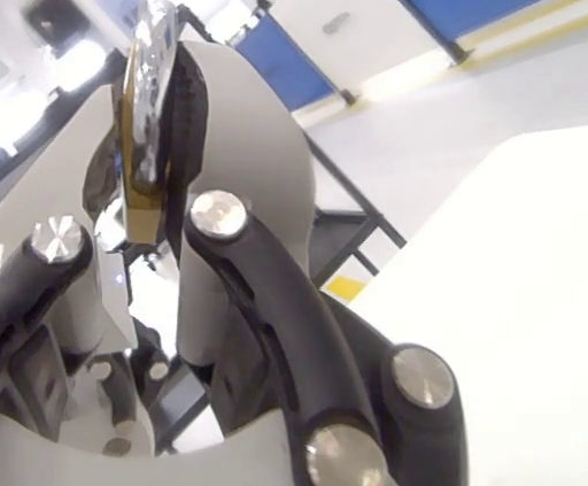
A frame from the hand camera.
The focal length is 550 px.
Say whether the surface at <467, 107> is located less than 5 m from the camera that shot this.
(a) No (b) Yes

(b)

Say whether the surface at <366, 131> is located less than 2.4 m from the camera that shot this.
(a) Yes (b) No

(b)

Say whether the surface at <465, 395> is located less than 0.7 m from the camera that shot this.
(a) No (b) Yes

(b)

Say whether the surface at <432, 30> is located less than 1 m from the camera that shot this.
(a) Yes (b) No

(b)

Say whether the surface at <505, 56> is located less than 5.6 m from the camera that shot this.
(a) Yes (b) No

(a)

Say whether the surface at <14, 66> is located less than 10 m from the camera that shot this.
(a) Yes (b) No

(a)

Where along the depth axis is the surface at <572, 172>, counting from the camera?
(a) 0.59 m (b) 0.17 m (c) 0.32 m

(a)

